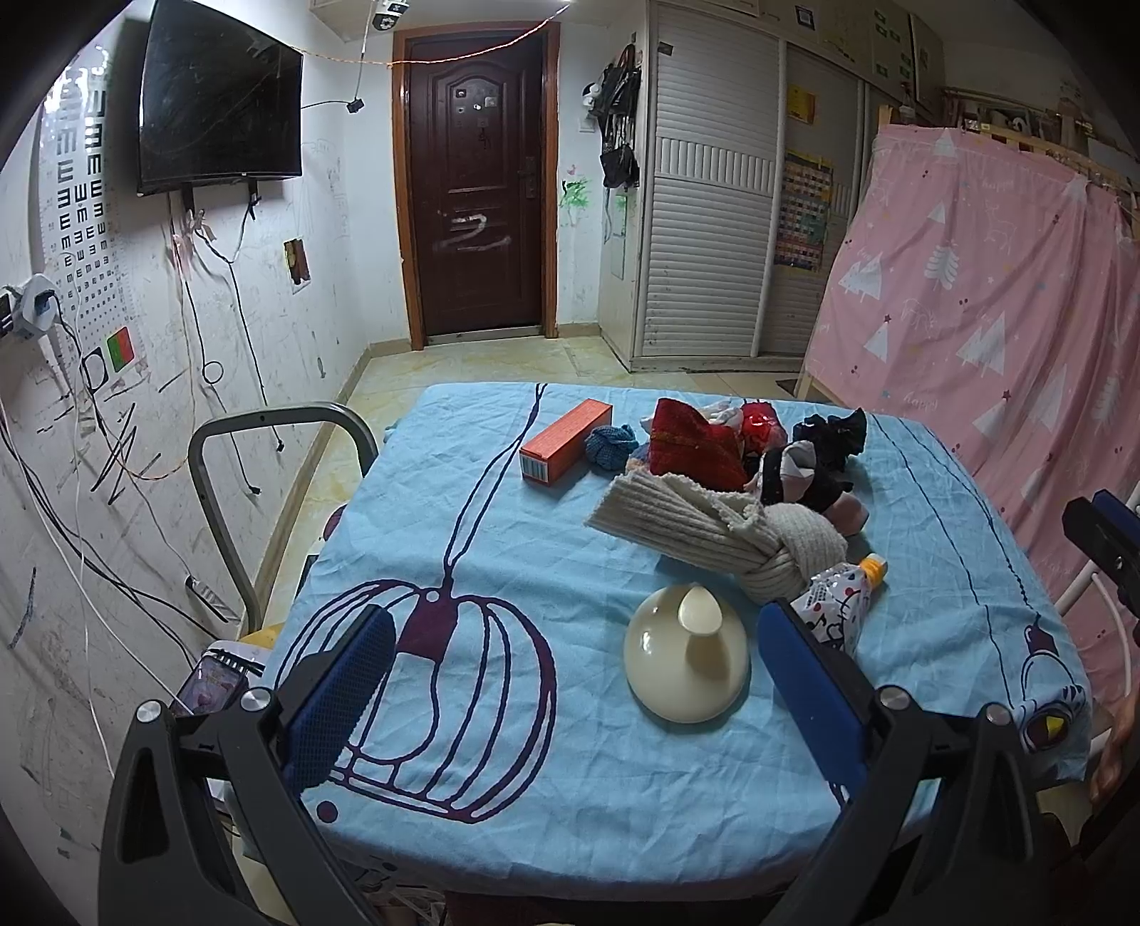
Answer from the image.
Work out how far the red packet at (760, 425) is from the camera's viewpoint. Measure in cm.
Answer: 27.4 centimeters
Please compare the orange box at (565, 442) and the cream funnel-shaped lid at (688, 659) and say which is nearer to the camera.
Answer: the cream funnel-shaped lid
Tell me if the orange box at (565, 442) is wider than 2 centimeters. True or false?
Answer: true
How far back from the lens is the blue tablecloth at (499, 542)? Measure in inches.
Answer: 10.2 inches
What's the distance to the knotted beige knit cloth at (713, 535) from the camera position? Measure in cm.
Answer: 20.3 centimeters
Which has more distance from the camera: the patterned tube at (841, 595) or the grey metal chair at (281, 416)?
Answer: the grey metal chair
